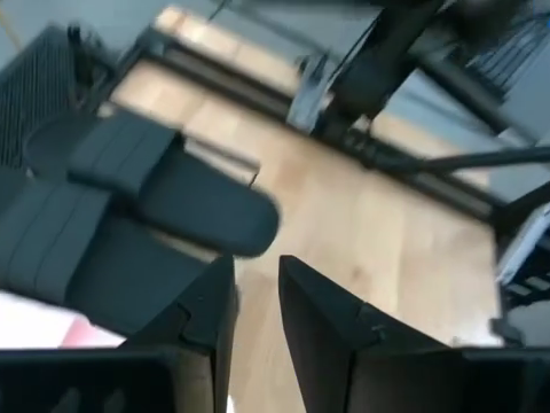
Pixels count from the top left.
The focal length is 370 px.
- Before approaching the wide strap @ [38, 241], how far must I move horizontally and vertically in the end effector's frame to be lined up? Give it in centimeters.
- 14.3 cm to the left / 5.4 cm down
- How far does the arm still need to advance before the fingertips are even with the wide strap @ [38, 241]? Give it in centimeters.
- 13.9 cm
